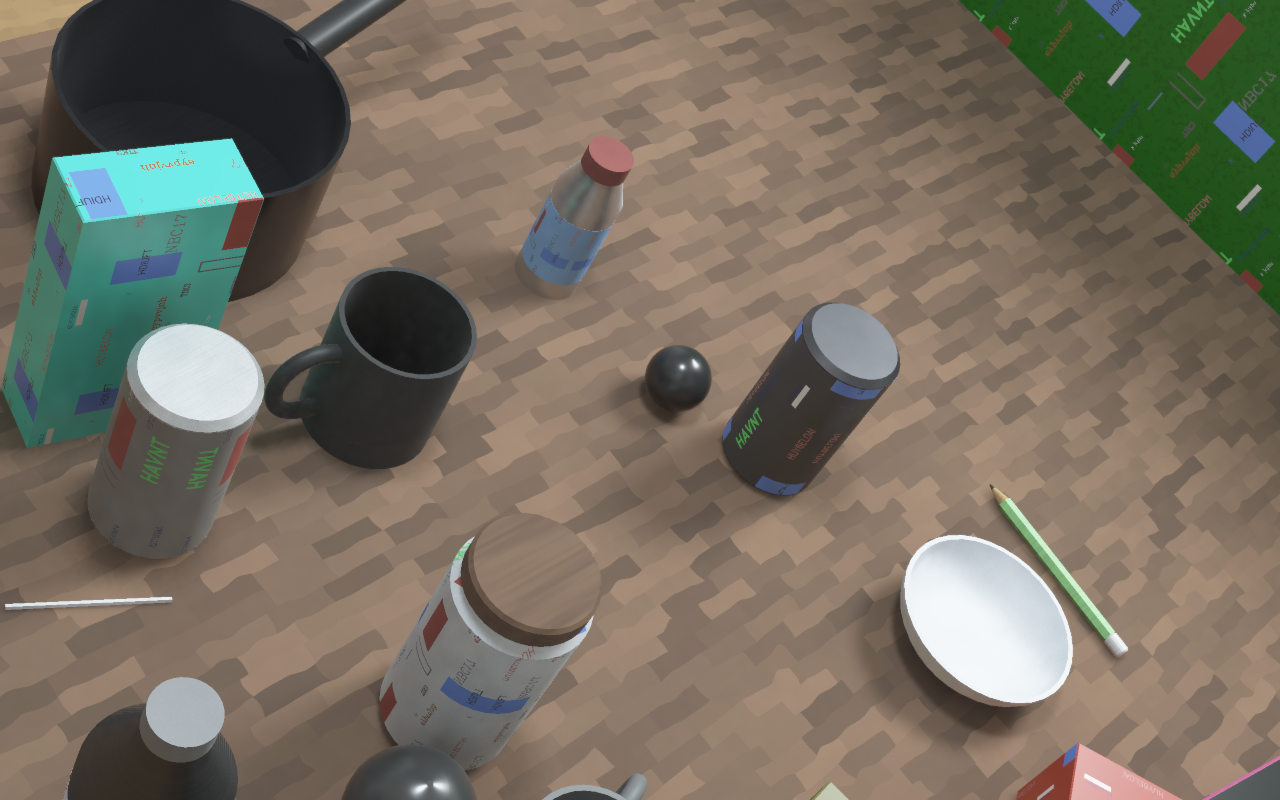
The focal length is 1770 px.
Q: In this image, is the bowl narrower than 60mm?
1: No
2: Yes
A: 1
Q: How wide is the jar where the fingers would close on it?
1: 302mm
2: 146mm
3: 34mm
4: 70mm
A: 4
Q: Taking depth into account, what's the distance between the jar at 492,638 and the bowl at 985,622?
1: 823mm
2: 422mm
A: 2
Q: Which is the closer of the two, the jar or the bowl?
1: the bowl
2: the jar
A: 2
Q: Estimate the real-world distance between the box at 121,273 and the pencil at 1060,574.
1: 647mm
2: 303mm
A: 1
